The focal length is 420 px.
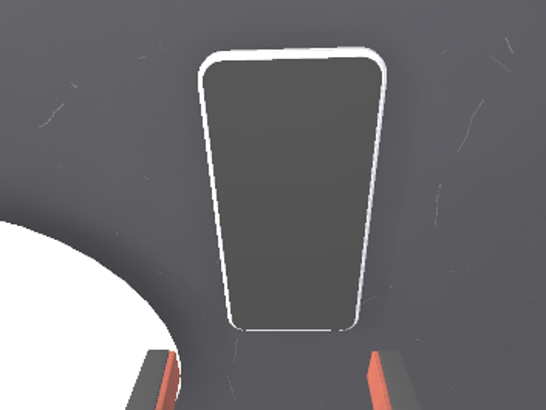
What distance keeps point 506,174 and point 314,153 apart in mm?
87

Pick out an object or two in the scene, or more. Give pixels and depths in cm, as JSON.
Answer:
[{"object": "phone", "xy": [293, 180], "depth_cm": 18.4}]

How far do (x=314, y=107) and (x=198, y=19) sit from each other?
53 millimetres

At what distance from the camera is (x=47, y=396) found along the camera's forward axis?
10.98 inches

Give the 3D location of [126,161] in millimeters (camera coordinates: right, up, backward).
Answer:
(-66, 19, -191)

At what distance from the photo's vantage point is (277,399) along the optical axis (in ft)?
0.918

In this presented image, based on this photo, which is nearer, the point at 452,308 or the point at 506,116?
the point at 506,116

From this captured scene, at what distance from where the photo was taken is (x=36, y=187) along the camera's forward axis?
0.653 feet

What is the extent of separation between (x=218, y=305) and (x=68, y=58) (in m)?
0.141

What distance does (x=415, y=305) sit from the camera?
0.231 meters

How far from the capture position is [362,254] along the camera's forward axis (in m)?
0.204

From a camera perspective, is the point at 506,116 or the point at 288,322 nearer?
the point at 506,116

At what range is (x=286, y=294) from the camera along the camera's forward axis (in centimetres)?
21.9

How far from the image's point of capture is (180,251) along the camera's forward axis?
216 millimetres

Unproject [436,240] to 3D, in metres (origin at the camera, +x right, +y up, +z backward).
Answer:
(0.080, -0.018, -0.208)

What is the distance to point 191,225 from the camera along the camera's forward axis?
0.681 ft

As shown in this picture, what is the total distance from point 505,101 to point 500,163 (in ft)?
0.090
